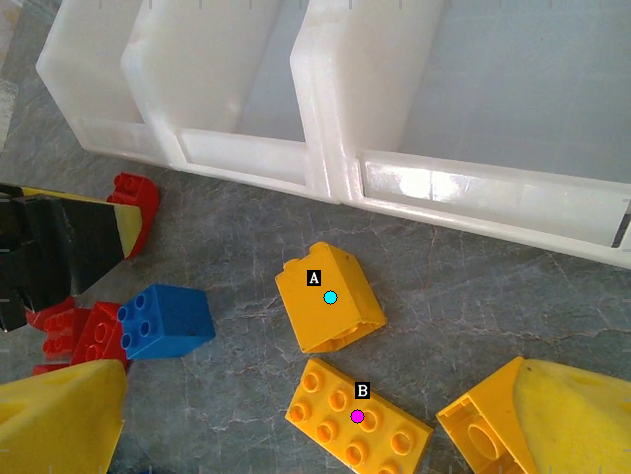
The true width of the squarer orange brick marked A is 0.041m.
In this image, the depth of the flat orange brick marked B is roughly 0.169m.
